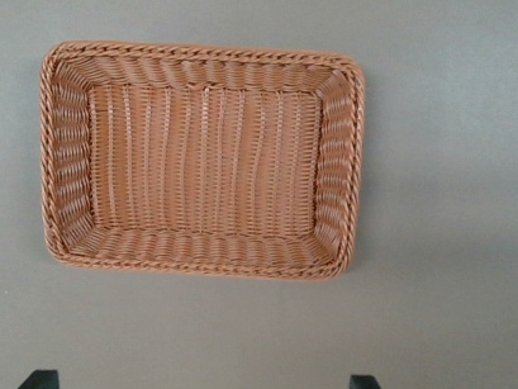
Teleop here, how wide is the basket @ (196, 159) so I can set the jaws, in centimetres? 24 centimetres
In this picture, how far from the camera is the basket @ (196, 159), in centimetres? 59 centimetres
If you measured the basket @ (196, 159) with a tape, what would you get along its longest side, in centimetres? 35 centimetres
